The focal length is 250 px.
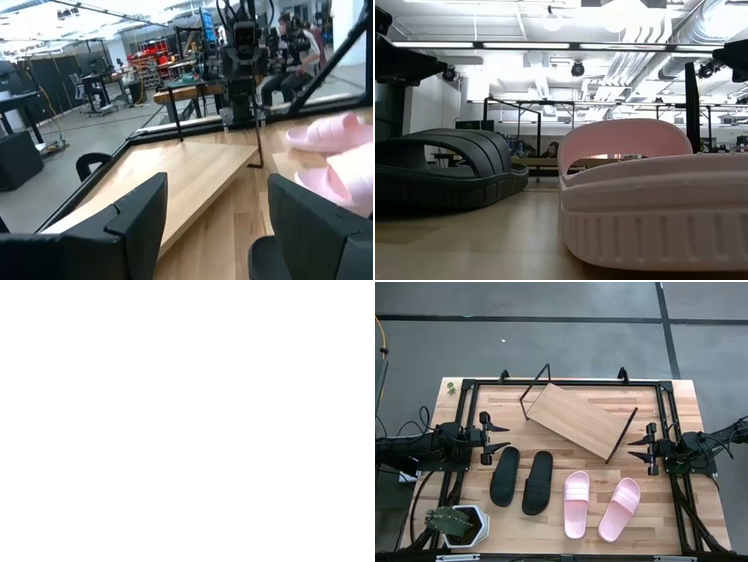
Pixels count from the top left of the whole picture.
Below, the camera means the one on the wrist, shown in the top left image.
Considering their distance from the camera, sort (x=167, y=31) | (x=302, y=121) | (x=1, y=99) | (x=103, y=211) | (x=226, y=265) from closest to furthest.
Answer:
1. (x=103, y=211)
2. (x=226, y=265)
3. (x=302, y=121)
4. (x=1, y=99)
5. (x=167, y=31)

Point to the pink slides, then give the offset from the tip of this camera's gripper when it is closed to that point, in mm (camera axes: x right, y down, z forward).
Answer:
(360, 156), offset (224, 3, 224)

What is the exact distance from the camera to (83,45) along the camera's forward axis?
4699mm

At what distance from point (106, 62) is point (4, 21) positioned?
1571 millimetres

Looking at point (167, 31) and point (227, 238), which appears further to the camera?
point (167, 31)

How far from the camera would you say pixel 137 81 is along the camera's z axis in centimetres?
476.3

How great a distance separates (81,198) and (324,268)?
561 mm

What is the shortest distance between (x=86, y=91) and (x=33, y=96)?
1.283 meters

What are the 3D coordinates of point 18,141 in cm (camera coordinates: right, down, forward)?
(-193.4, 1.4, 297.8)

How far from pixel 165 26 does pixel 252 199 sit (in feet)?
15.225

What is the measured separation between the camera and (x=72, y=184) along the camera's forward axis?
104.09 inches

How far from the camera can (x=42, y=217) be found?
7.057ft

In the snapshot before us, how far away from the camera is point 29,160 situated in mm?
3068

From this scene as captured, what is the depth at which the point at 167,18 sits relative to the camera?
447.6 cm

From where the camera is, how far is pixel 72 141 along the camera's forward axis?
13.297 feet

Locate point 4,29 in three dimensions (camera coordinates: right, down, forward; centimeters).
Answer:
(-282.6, -172.0, 401.7)

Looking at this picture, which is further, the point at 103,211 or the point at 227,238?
the point at 227,238

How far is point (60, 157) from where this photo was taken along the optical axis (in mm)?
3548
